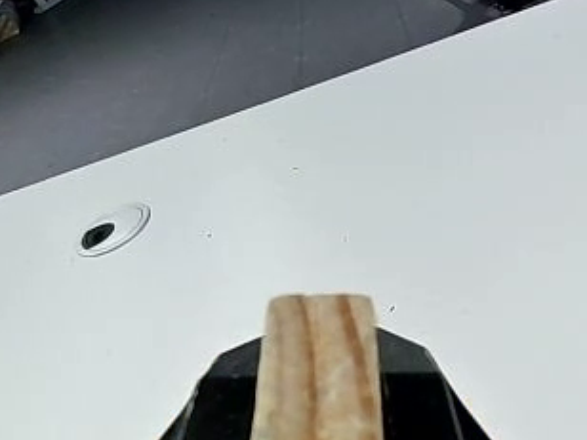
Depth check: is the point at (483, 84) in front of the point at (336, 82) from the camera's point of view? (yes/no)
=> Yes.
Depth check: is the point at (305, 134) in front of the point at (111, 387) from the camera's point of view? (yes/no)
=> No.
Depth check: is the point at (2, 435) in front of the point at (574, 80) from the camera's point of view? (yes/no)
=> Yes.
Find the distance between the point at (84, 380) and the camera.
=> 27.5 centimeters.
